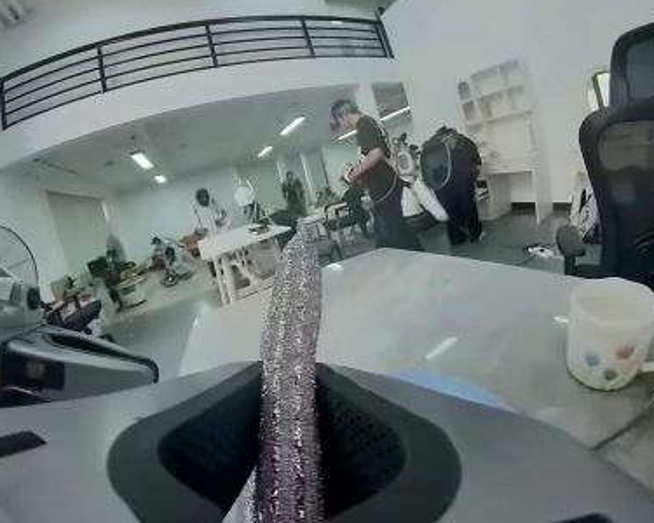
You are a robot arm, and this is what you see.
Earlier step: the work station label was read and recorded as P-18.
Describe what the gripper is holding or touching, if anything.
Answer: a sparkly, silvery-pink strip
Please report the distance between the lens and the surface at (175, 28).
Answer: 2.33 metres.
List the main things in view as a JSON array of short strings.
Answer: ["table", "mug", "office chair", "people", "shelf unit", "balcony railing", "ceiling lights", "sparkly strip"]
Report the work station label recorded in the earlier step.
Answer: The recorded work station label was P-18.
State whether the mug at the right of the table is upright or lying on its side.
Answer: upright
